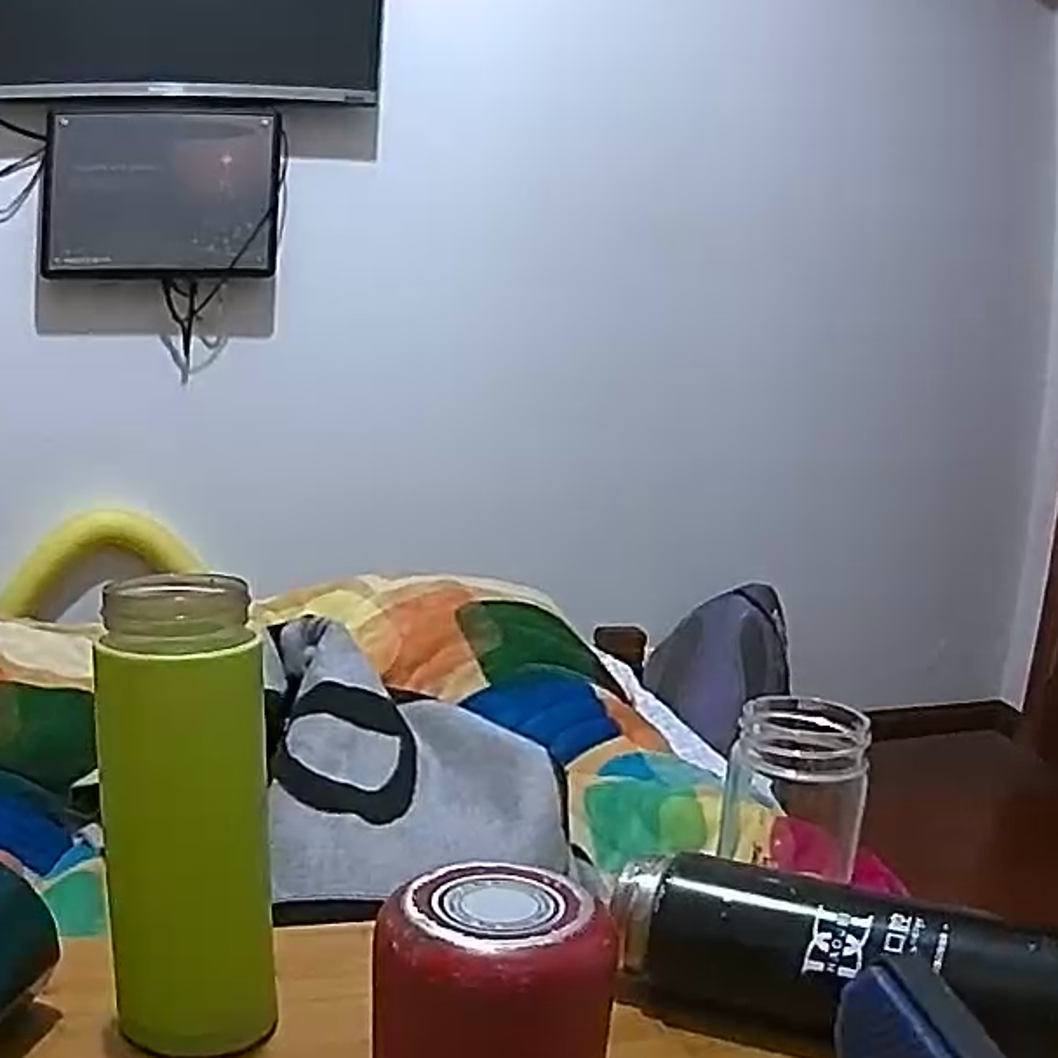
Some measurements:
Measured across, the green bottle at pixel (181, 655) comes to 60 mm.
From the camera's viewpoint, the farther of the green bottle at pixel (181, 655) and the red cup at pixel (489, 961) is the green bottle.
